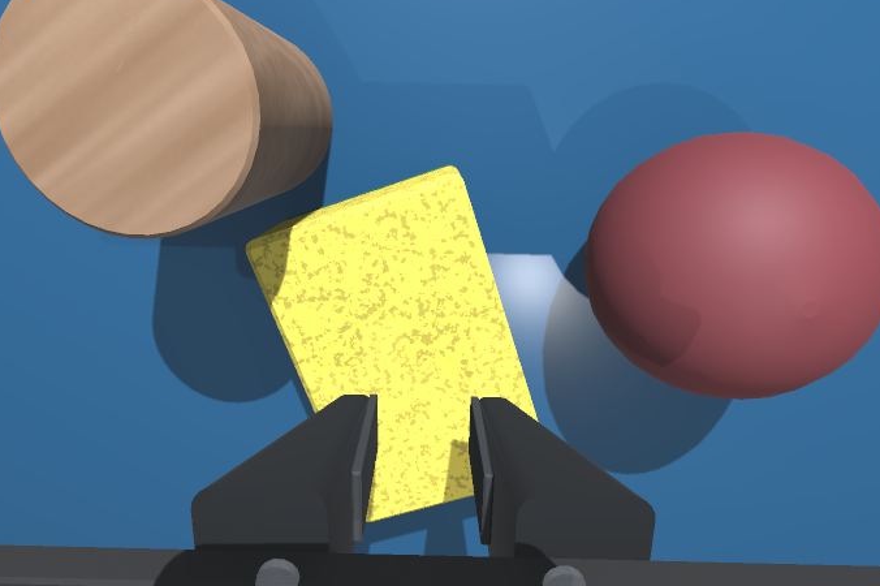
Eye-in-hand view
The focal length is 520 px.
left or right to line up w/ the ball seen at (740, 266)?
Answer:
right
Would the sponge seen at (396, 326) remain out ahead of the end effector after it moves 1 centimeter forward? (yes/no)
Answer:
yes
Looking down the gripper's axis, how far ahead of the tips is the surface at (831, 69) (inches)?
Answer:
2.2 inches
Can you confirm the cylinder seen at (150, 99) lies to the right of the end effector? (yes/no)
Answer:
no
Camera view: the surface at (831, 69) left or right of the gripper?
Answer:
right
